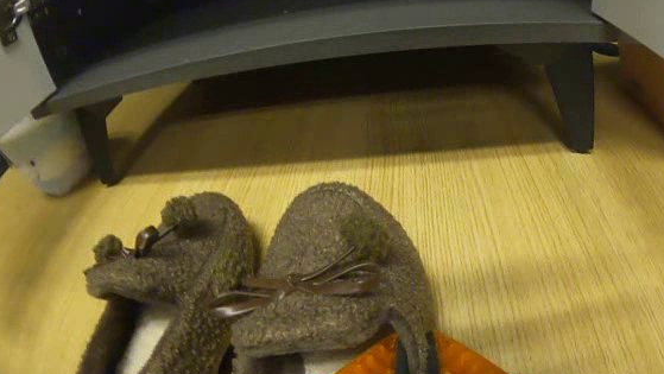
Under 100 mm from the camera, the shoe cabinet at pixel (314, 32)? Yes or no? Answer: no
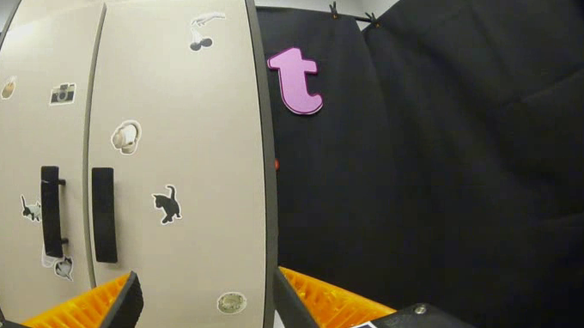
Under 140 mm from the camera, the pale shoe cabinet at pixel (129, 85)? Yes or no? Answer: no
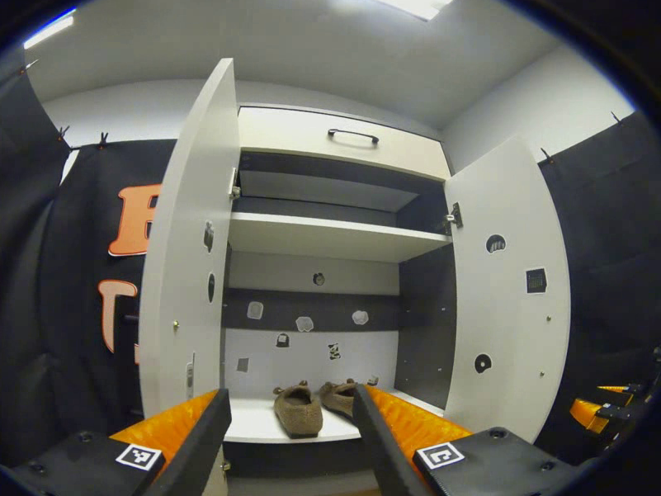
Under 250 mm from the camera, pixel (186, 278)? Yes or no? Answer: yes
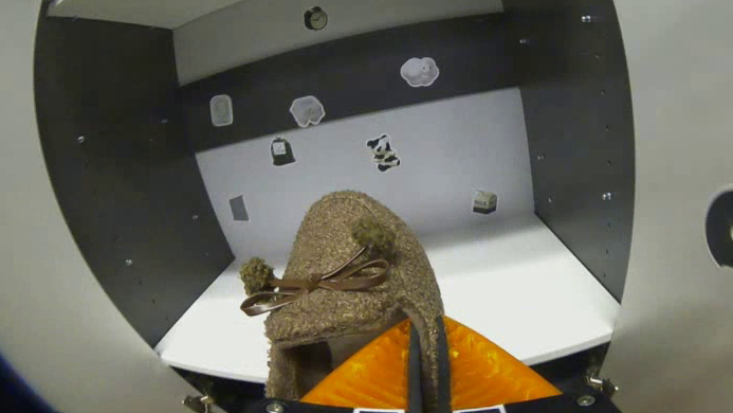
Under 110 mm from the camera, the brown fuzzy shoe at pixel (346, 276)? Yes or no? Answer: no
